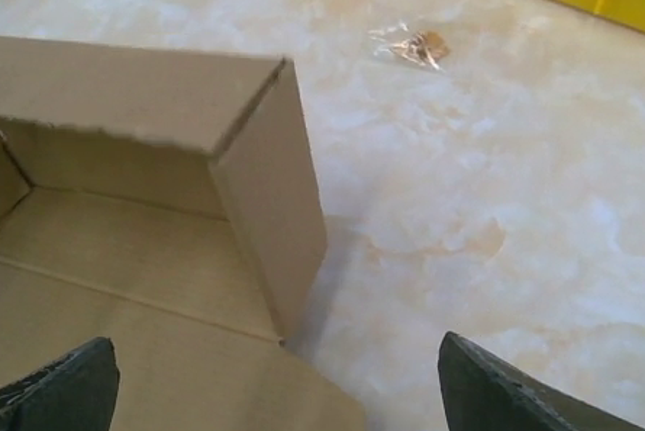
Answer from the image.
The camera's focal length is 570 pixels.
How far is the small wrapper scrap at 418,47 beyond where the jaws currently end, along the gripper axis, in metres? Roughly is fine.
0.22m
Should the end effector go left or right so it's aligned with the small wrapper scrap at 418,47?
Right
In the direction the gripper is pointing, how far off is the box at 121,209, in metres? Roughly is fine.
0.13m
Checking alignment with the box at 121,209: does the arm go left or right?
Left
